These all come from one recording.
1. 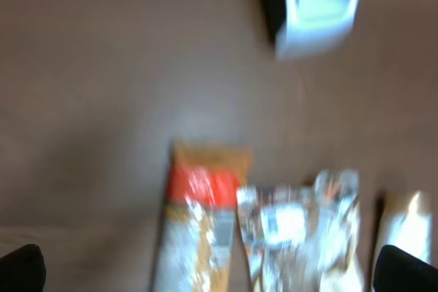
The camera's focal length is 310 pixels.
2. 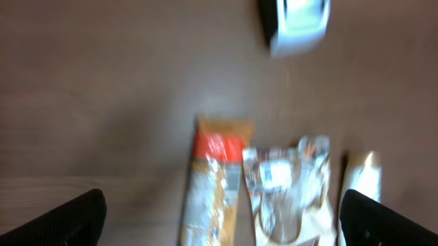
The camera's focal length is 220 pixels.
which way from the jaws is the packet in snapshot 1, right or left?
Right
